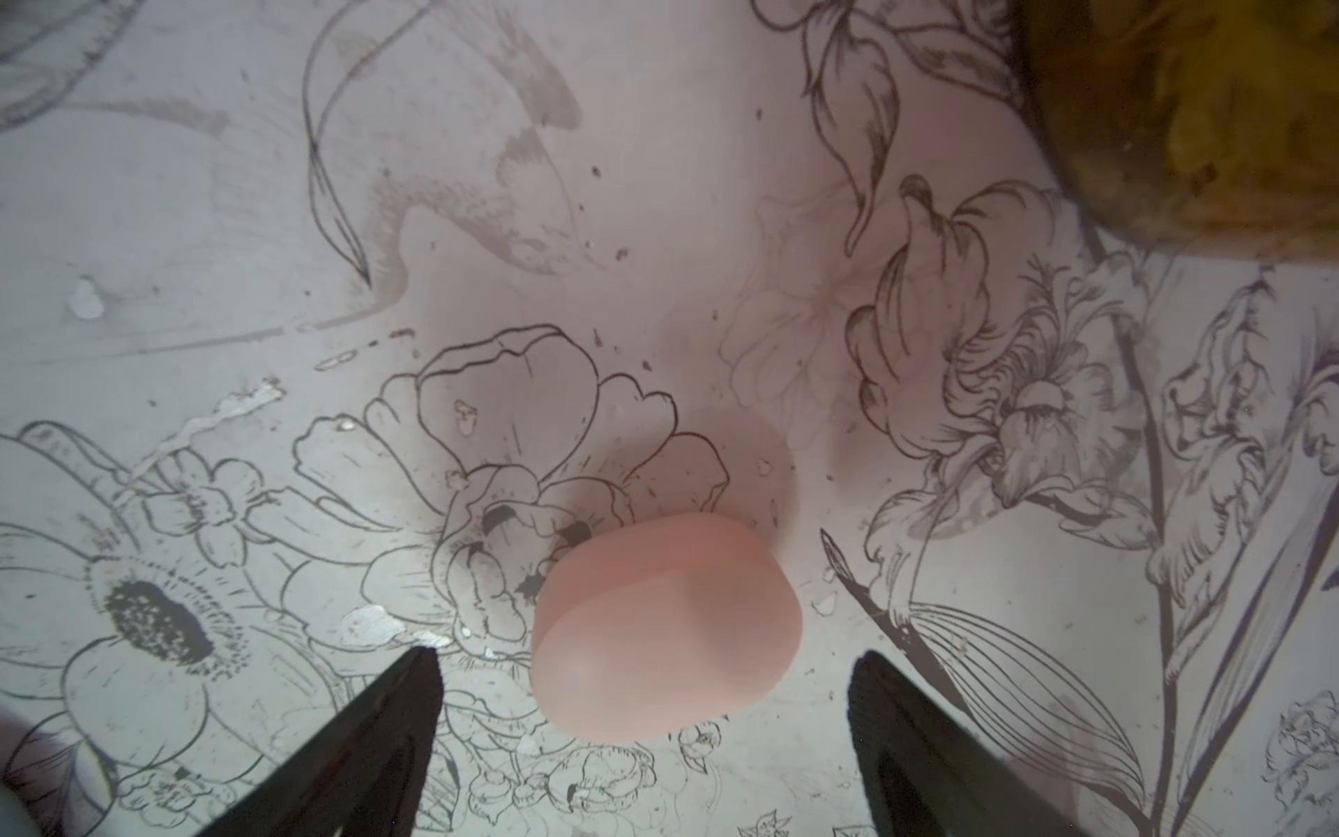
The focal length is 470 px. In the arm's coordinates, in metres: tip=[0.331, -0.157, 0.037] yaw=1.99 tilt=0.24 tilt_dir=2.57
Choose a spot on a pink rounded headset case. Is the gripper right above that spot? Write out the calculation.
Pink rounded headset case: at (663, 626)
Spot straight below the gripper: (644, 660)
Error right in the image ≈ 0.004 m
Error up in the image ≈ 0.008 m
Image right, in the arm's axes = (cos(yaw), sin(yaw)) = (cos(1.99), sin(1.99)) = (-0.407, 0.913)
Image up, in the arm's axes = (-sin(yaw), cos(yaw)) = (-0.913, -0.407)
Move = error right × image right + error up × image up = 0.004 × (-0.407, 0.913) + 0.008 × (-0.913, -0.407) = (-0.009, 0.000) m
New position = tip + move = (0.331, -0.157) + (-0.009, 0.000) = (0.322, -0.157) m
Distance to move = √((-0.009)² + 0.000²) = 0.009 m
Lined up (within 0.02 m)? 0.009 < 0.02, so yes
